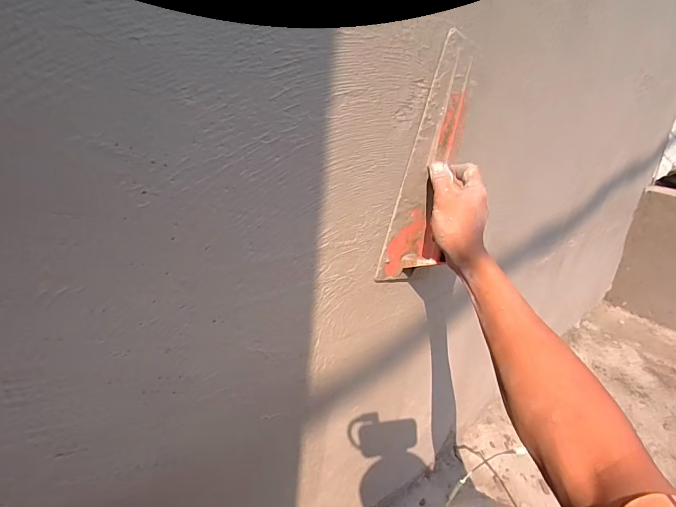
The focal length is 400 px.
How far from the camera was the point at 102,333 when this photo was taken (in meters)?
0.30

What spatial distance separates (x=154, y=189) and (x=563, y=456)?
0.35 metres

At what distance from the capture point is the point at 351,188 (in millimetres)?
412

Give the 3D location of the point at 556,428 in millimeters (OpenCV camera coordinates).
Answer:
(164, 131, 282)

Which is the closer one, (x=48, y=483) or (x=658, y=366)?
(x=48, y=483)

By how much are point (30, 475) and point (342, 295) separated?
0.953 ft

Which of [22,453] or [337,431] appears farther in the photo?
[337,431]

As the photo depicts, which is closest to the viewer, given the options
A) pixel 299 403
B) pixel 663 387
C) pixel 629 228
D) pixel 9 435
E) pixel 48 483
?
pixel 9 435

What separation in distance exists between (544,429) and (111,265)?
33.6 centimetres

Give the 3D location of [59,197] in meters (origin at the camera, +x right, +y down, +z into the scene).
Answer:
(-0.164, -0.034, 0.257)

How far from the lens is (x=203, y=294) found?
343 mm

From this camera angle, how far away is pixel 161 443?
0.36 m

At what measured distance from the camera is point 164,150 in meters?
0.28

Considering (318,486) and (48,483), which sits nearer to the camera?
(48,483)

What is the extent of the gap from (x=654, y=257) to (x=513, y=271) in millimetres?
956

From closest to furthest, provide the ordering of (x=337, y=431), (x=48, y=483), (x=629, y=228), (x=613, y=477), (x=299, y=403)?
(x=613, y=477) < (x=48, y=483) < (x=299, y=403) < (x=337, y=431) < (x=629, y=228)

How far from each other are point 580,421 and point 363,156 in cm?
29.9

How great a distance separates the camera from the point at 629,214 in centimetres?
140.5

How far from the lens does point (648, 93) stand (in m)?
0.94

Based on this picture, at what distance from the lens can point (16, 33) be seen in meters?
0.22

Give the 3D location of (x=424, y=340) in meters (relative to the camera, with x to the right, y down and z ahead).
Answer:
(0.143, 0.142, 0.637)

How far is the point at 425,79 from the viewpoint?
423mm

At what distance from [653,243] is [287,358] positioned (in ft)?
5.23
